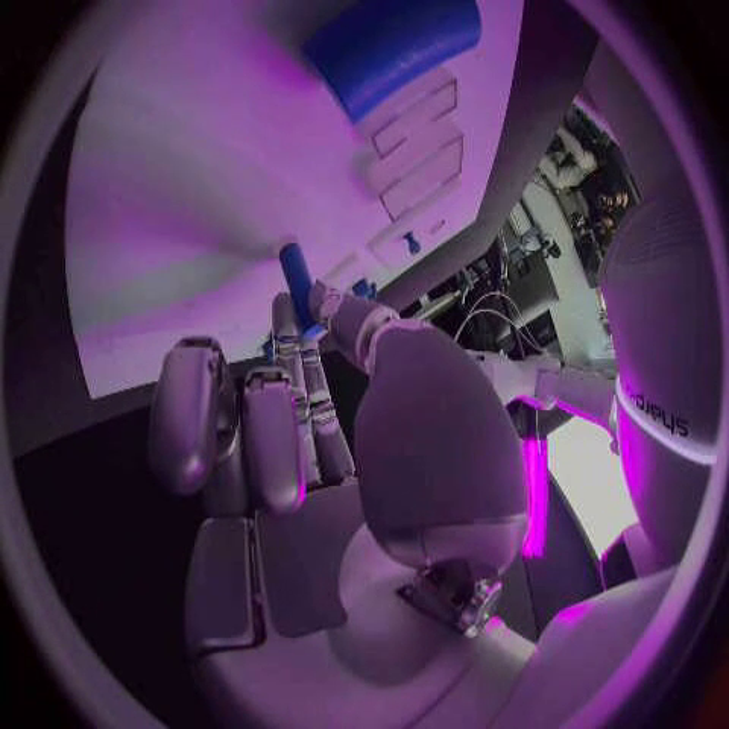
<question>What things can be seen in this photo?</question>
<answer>Robot hand, blue pieces, pale surface, cables, cluttered background</answer>
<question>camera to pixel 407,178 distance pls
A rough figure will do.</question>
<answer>4 inches</answer>
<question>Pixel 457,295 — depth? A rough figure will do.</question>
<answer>60 inches</answer>
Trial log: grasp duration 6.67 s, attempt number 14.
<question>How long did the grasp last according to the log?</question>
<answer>The grasp lasted 6.67 s.</answer>
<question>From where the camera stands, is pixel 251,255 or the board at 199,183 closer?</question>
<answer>the board at 199,183</answer>
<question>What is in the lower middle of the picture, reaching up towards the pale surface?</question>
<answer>A robotic hand</answer>
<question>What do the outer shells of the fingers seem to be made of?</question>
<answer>Hard plastic or metal</answer>
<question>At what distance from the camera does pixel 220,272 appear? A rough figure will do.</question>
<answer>5 inches</answer>
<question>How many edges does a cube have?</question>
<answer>A cube has 12 edges.</answer>
